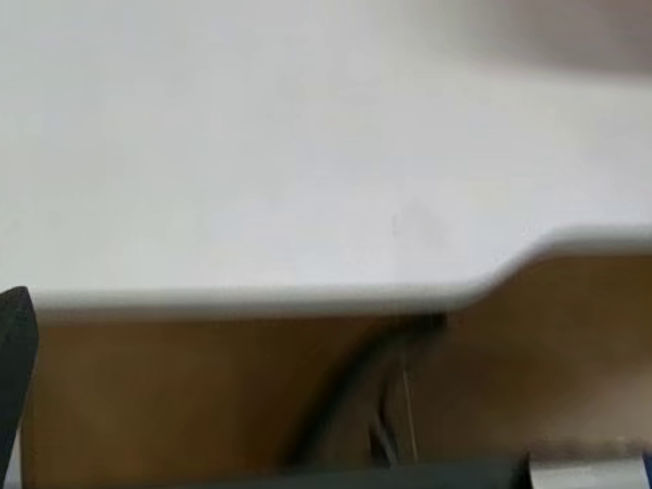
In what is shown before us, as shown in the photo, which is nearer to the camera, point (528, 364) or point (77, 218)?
point (77, 218)

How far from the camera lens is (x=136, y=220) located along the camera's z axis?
0.332 metres

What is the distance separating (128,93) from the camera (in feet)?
1.163

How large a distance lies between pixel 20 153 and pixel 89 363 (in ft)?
2.070

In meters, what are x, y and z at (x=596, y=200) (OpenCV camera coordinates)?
(0.118, -0.018, 0.386)

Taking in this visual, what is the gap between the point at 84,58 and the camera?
356mm

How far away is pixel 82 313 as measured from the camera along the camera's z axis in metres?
0.318

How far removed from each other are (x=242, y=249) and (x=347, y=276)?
0.042m

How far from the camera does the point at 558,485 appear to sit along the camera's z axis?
337mm

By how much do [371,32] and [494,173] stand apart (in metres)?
0.083

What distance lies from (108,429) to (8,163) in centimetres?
62.6

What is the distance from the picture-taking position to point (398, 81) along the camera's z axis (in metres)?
0.387

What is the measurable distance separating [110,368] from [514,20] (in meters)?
0.649

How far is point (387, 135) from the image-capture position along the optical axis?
0.375 meters

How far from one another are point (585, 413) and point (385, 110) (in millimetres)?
687

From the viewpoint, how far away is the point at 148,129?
1.146ft

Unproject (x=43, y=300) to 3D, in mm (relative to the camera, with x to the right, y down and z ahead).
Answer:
(-102, 20, 311)

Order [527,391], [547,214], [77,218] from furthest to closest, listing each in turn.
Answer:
[527,391] → [547,214] → [77,218]

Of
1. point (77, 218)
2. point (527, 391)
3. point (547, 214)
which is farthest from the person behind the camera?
point (527, 391)

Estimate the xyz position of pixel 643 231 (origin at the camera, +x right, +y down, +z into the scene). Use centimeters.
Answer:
(13.9, -0.5, 38.7)

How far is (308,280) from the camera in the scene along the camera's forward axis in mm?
337

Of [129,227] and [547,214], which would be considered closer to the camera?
[129,227]

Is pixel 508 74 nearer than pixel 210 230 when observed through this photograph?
No
